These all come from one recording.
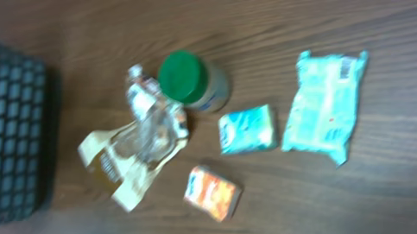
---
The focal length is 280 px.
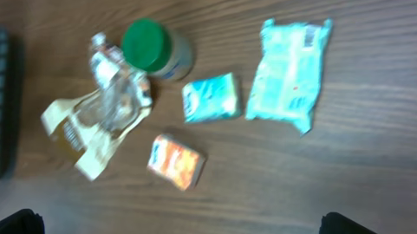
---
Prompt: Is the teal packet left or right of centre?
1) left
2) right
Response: 2

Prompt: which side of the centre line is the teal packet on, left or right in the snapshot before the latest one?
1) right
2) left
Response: 1

